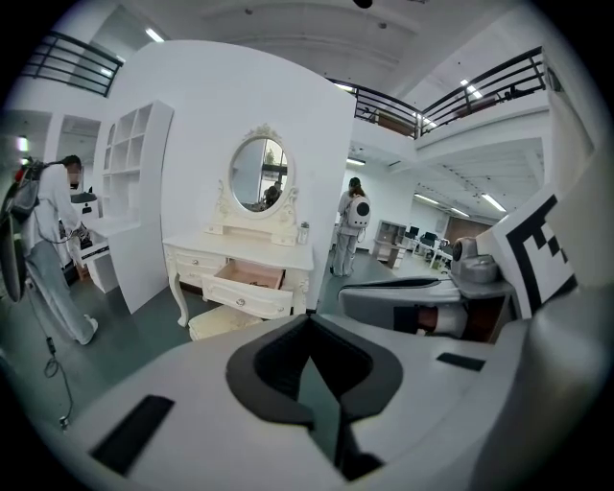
more distant: the point at (304, 205) or the point at (356, 309) = point at (304, 205)
range the point at (404, 187) to the point at (415, 164) (inches) = 54
distance from camera to the point at (327, 164) (inches) = 39
